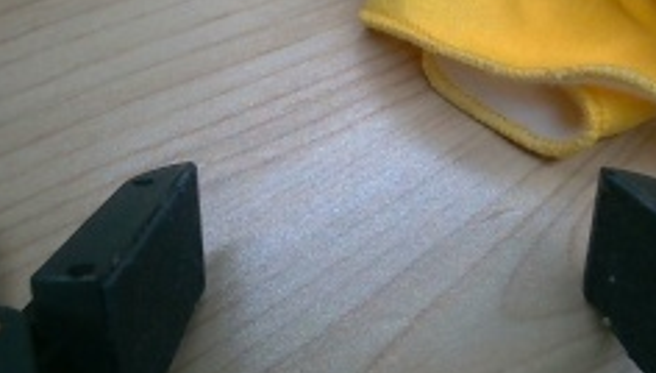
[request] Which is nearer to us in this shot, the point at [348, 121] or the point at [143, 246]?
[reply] the point at [143, 246]
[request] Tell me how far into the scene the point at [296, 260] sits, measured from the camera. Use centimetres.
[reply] 10.8cm
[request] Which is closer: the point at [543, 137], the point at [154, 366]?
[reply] the point at [154, 366]
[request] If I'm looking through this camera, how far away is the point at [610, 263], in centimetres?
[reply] 8.6cm
